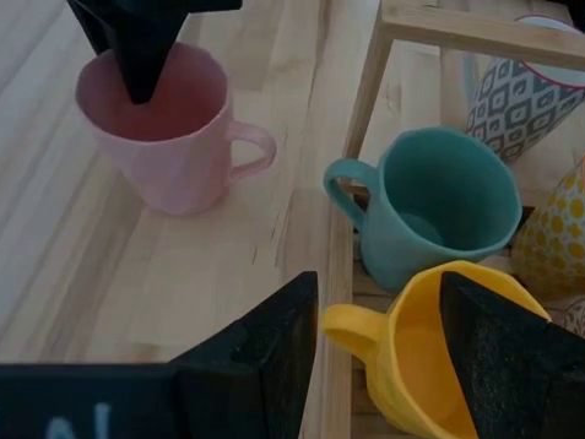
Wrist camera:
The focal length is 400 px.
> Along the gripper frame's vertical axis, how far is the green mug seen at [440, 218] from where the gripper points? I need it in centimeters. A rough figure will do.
Down: 5 centimeters.
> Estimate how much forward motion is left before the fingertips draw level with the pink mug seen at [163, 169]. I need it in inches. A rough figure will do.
Approximately 6 inches.
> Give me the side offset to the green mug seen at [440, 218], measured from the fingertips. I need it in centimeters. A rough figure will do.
Right: 6 centimeters.
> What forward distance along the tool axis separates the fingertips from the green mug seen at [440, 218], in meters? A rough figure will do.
Approximately 0.20 meters.
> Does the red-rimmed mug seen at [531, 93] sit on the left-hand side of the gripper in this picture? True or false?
False.
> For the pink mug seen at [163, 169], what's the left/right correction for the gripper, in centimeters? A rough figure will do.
Left: 12 centimeters.
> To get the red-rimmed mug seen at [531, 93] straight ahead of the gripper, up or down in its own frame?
Up.
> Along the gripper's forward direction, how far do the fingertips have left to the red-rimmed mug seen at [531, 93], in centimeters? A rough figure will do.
Approximately 23 centimeters.
